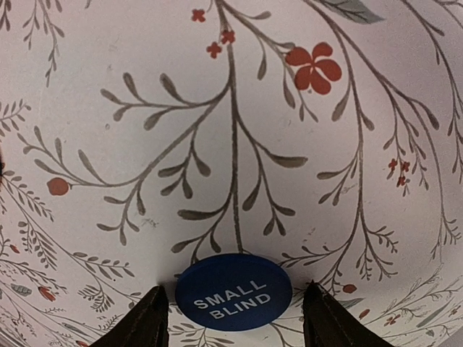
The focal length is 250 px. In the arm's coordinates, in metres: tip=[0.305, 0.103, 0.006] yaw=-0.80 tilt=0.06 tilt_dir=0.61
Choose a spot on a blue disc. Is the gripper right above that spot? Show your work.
Blue disc: pixel (228, 292)
Where the gripper would land: (236, 298)
Gap right in the picture ≈ -0.003 m
Gap up in the picture ≈ 0.006 m
Picture right, in the arm's axes = (cos(yaw), sin(yaw)) = (cos(-0.80), sin(-0.80)) = (0.697, -0.717)
Picture up, in the arm's axes = (-sin(yaw), cos(yaw)) = (0.717, 0.697)
Move = gap right × picture right + gap up × picture up = -0.003 × (0.697, -0.717) + 0.006 × (0.717, 0.697) = (0.002, 0.006) m
Target = tip + move = (0.305, 0.103) + (0.002, 0.006) = (0.307, 0.109) m
Distance to move = √(0.002² + 0.006²) = 0.006 m
Lined up (within 0.02 m)? 0.006 < 0.02, so yes
